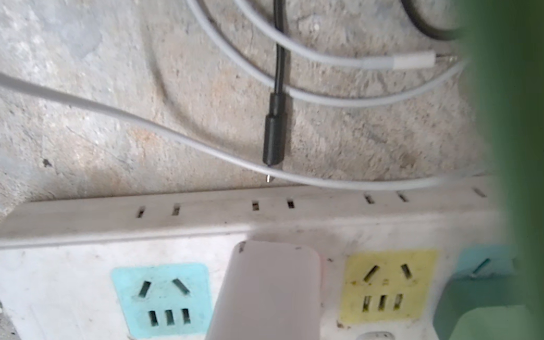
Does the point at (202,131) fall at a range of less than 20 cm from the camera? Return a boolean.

True

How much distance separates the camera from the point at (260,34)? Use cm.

That's 11.8 cm.

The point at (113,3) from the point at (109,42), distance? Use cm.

~1.0 cm

